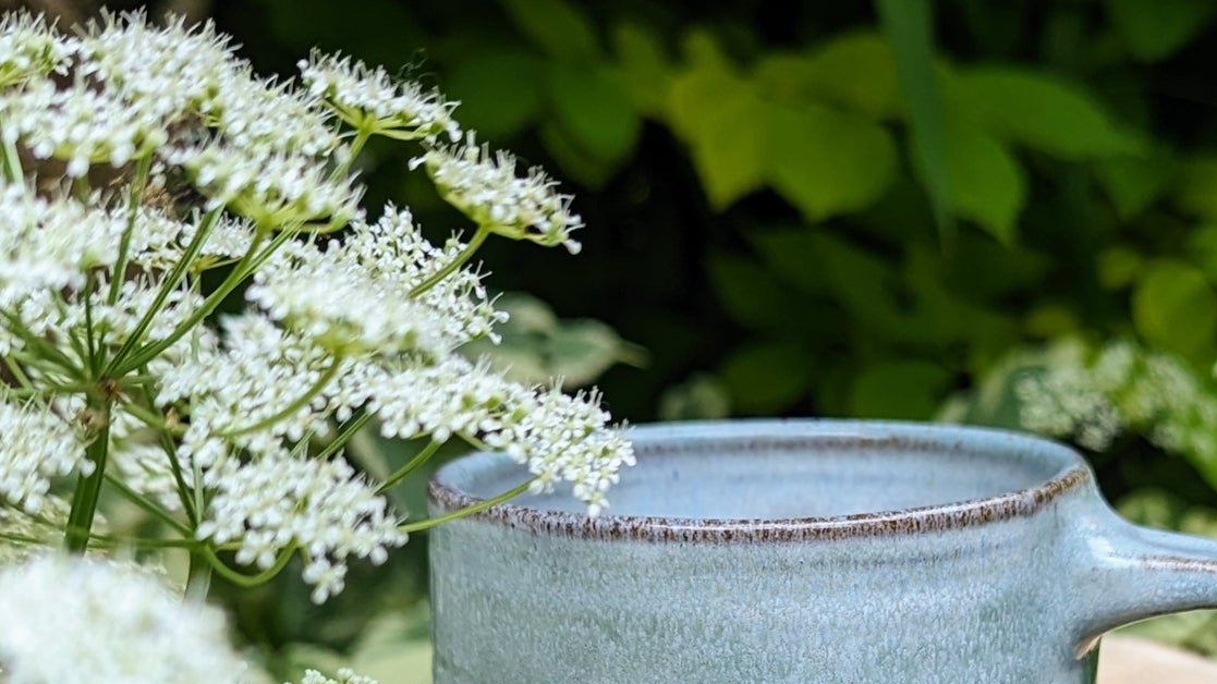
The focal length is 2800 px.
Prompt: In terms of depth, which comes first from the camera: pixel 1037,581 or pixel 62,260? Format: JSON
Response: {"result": "pixel 62,260"}

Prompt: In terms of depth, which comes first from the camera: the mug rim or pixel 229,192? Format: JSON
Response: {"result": "pixel 229,192"}

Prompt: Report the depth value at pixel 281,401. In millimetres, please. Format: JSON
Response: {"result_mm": 320}

